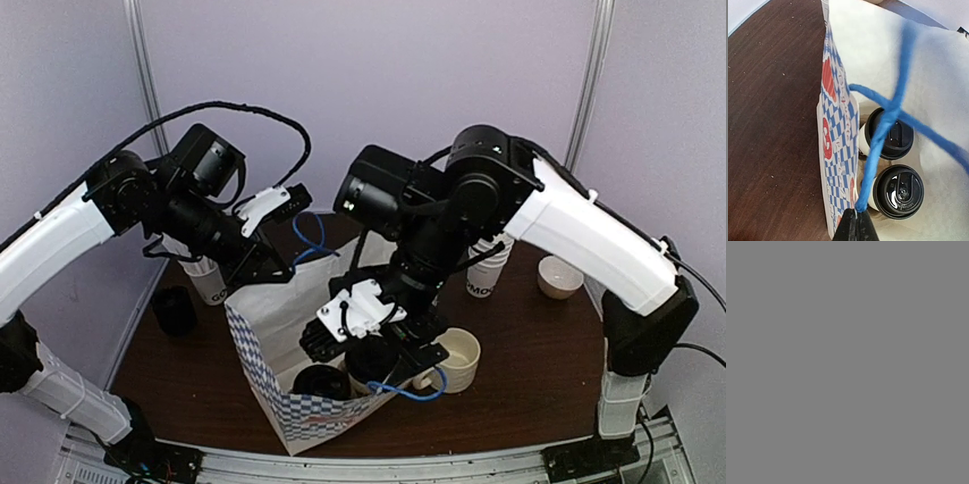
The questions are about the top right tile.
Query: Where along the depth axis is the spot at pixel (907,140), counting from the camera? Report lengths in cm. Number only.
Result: 25.8
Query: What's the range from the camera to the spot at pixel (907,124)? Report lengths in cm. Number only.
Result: 26.9
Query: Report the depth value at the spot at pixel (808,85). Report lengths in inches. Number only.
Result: 16.2
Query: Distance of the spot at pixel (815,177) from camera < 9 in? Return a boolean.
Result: false
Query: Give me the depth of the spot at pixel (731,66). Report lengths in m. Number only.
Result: 0.411
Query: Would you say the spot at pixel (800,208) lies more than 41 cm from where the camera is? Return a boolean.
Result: false
